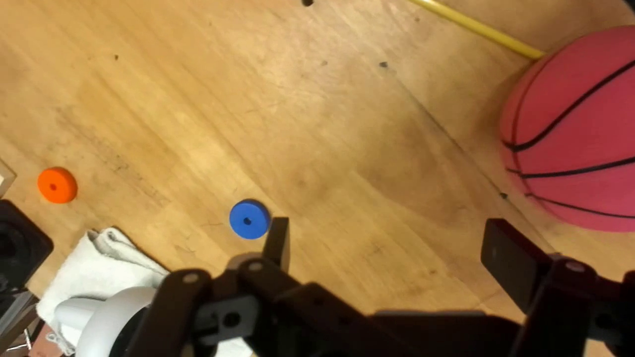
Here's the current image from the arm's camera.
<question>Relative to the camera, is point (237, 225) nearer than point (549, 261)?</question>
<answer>no</answer>
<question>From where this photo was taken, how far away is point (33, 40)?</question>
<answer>~33.4 centimetres</answer>
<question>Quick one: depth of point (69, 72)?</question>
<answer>~33.6 centimetres</answer>
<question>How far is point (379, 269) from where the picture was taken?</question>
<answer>~33.6 centimetres</answer>
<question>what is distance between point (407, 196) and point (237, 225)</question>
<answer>~15.6 centimetres</answer>
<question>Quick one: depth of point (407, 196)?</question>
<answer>~31.2 centimetres</answer>
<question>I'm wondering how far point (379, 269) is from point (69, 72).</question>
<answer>~33.9 centimetres</answer>
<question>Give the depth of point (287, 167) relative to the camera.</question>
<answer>~32.4 centimetres</answer>
